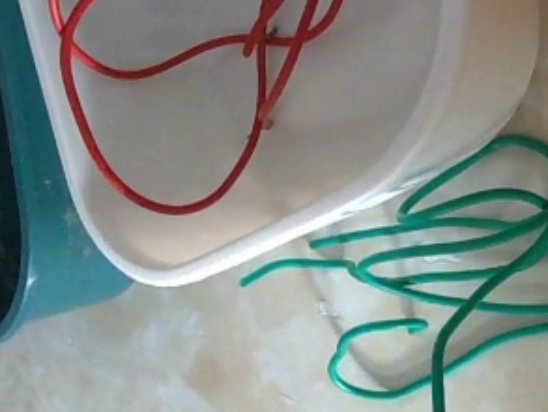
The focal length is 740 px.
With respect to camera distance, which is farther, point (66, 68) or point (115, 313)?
point (115, 313)

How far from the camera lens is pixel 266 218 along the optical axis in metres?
0.28

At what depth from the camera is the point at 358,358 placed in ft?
0.86

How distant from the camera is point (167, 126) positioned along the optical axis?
0.943ft

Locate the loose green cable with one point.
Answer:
(459, 272)

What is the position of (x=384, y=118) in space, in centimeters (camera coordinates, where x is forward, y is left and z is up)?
(24.3, -3.7, 2.9)

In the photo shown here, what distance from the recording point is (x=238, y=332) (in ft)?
1.00

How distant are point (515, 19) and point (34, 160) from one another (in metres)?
0.18

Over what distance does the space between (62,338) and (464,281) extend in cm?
24.8

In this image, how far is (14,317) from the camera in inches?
11.58

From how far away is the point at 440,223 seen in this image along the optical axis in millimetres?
232

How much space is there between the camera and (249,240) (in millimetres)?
201

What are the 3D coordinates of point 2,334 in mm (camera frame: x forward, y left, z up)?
(299, 101, -49)

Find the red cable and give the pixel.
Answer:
(230,42)

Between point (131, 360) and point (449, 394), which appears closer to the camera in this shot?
point (449, 394)

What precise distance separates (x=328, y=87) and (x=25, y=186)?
4.53 inches

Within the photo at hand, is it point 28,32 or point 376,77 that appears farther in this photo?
point 28,32

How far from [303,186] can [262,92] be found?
0.04 m

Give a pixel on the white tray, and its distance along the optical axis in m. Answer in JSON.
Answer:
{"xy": [440, 47], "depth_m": 0.154}

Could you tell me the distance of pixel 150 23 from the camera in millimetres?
302
